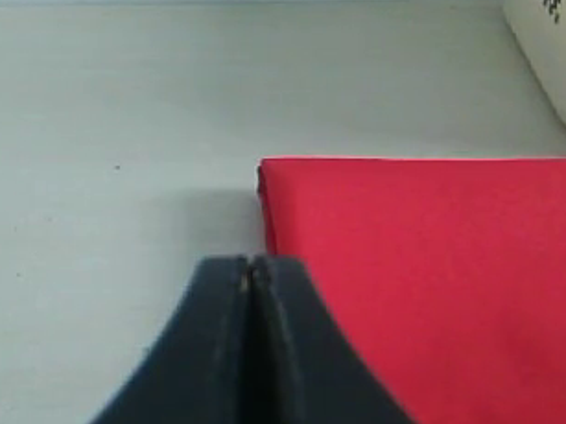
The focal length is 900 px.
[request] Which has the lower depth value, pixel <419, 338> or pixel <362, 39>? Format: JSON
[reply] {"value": "pixel <419, 338>"}
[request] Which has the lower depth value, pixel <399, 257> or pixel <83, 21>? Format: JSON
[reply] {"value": "pixel <399, 257>"}
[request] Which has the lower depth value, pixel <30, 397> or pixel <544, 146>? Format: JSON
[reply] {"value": "pixel <30, 397>"}
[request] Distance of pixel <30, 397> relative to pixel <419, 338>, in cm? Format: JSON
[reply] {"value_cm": 15.7}
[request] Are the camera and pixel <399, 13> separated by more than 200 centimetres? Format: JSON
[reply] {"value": false}
